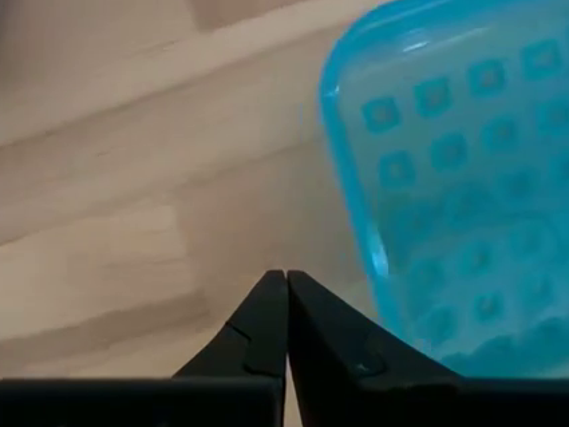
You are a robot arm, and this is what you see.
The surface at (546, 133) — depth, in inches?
5.8
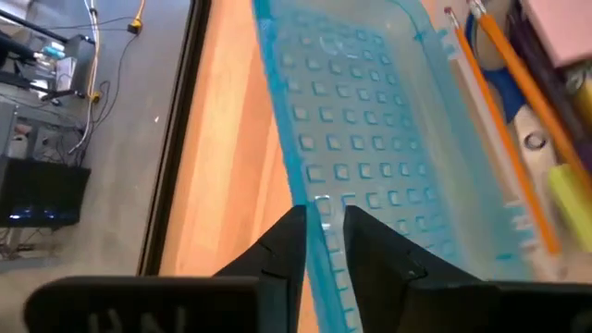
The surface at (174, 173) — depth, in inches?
15.7
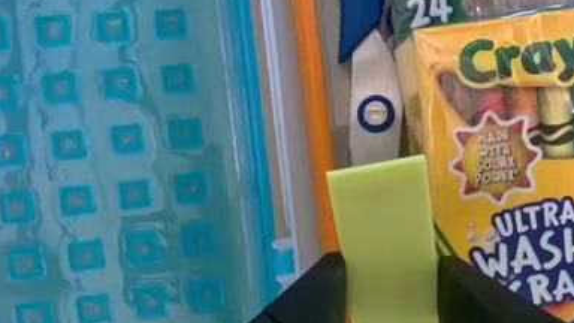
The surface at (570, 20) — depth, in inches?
4.3
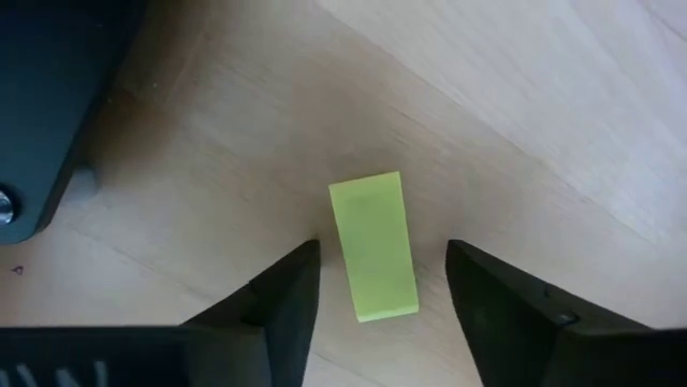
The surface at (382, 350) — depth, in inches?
5.0
